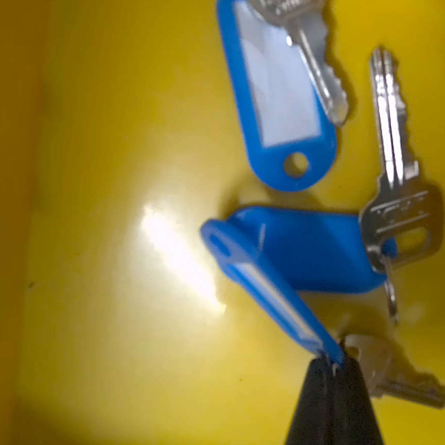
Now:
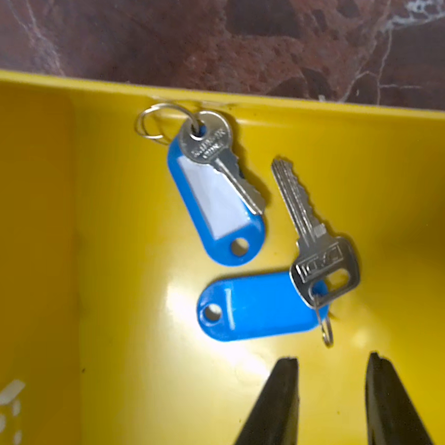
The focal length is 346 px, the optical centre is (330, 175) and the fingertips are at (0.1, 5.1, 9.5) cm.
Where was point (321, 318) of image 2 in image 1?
[380, 282]
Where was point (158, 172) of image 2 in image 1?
[191, 11]
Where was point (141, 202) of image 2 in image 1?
[154, 53]
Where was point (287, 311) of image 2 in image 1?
[340, 266]
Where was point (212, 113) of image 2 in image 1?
out of view
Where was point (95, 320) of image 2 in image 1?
[56, 220]
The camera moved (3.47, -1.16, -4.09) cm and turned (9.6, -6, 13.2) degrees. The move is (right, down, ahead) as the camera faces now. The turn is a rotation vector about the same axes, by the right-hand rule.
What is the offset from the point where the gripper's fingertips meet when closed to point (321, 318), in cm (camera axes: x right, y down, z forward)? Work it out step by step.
In image 1: (380, 282)
Lens distortion: small
Corrected for the turn = (380, 282) rotated by (-9.6, 6, -13.2) degrees = (455, 332)
Disparity in x = 455 - 321 = 134 px
Pixels from centre = 455 - 330 = 125 px
Depth = (focal length * move right - pixels from centre * move ahead) / disparity = (346 * 3.47 - 125 * (-4.09)) / 134 = (1200.62 - (-511.25)) / 134 = 1711.87 / 134 = 12.8 cm
Right of the camera ~ -0.3 cm
Down from the camera ~ 4.9 cm
From the fingertips = (right, down, depth) - fingertips = (-0.3, 4.9, 12.8) - (0.1, 5.1, 9.5) = (-0.4, -0.2, 3.3) cm
Between the fingers? no
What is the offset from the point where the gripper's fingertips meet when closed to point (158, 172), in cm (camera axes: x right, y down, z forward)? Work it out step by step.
In image 1: (191, 11)
Lens distortion: small, but non-square pixels can throw off triangulation
Depth by eye ~ 12.4 cm
Right of the camera = (x - centre x) * depth / focal length = (158 - 330) * 12.4 / 346 = -6.2 cm
Down from the camera = (y - centre y) * depth / focal length = (172 - 175) * 12.4 / 346 = -0.1 cm
From the fingertips = (right, down, depth) - fingertips = (-6.2, -0.1, 12.4) - (0.1, 5.1, 9.5) = (-6.3, -5.2, 2.9) cm
Between the fingers? no
